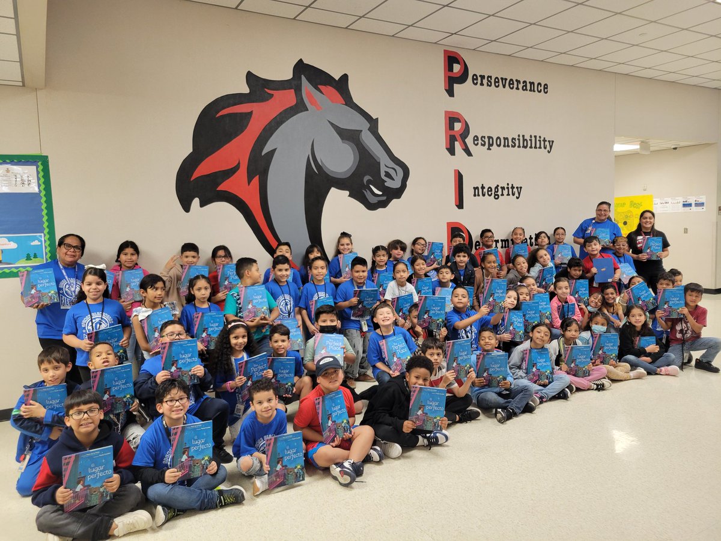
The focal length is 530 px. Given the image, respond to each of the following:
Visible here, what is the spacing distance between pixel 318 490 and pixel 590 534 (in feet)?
4.50

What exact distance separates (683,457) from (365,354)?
110 inches

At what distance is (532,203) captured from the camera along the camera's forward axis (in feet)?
24.0

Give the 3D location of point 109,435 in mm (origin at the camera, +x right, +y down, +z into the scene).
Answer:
(-1248, 819, 2619)

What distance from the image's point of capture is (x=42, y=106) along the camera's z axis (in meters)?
4.30

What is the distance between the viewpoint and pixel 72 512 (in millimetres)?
2396

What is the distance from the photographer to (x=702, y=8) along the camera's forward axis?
5.69m

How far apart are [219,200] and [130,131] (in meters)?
0.97

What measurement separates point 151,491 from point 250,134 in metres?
3.61

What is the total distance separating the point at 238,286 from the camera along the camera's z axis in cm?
436

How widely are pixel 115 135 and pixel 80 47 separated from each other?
0.75m

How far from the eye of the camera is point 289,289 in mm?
4789

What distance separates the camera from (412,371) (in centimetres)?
336

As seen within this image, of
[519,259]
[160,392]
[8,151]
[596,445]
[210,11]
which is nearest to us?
[160,392]

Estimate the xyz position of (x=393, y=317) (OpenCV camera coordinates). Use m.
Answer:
(0.26, 0.37, 4.11)

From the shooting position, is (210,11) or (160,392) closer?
(160,392)

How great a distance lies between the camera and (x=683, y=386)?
4.59 m

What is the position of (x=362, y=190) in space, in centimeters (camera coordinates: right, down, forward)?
(2, -90, 591)

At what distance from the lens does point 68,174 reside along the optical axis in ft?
14.5

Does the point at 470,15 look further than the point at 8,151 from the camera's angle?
Yes

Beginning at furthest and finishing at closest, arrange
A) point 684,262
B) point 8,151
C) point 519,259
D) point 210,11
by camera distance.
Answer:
point 684,262
point 519,259
point 210,11
point 8,151

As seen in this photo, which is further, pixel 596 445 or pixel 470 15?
pixel 470 15

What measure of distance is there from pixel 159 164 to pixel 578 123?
5953 millimetres
